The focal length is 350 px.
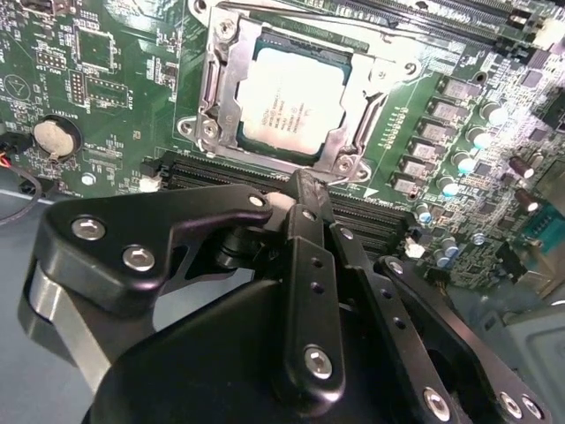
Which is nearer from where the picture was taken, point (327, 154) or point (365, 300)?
point (365, 300)

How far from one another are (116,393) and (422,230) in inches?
6.79

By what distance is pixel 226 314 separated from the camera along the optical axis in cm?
7.3

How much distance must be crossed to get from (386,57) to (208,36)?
3.05 inches

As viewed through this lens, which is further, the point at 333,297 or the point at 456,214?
the point at 456,214

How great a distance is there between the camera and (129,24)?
152mm

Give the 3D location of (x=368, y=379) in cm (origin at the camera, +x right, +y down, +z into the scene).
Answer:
(1.8, 3.5, 7.3)

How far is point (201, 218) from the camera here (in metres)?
0.091

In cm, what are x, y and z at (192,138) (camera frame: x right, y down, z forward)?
(-4.6, -3.7, 18.2)

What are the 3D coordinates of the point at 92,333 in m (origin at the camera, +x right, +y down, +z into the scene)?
(-0.034, 0.022, 0.063)

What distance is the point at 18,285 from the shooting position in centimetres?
15.8

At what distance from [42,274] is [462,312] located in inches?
8.73

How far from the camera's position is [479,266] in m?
0.223

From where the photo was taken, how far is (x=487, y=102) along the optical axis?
0.162 m

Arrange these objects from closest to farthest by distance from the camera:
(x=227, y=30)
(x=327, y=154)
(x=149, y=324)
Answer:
(x=149, y=324), (x=227, y=30), (x=327, y=154)

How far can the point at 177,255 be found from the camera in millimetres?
93

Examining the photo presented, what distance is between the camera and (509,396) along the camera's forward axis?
0.260 ft

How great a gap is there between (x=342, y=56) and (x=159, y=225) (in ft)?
0.369

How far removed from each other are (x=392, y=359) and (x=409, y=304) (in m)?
0.037

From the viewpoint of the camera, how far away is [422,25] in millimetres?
145

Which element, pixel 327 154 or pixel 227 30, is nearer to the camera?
pixel 227 30

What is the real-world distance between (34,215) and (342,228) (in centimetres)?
17.3

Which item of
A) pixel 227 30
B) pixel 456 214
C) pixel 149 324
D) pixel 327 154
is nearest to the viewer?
pixel 149 324
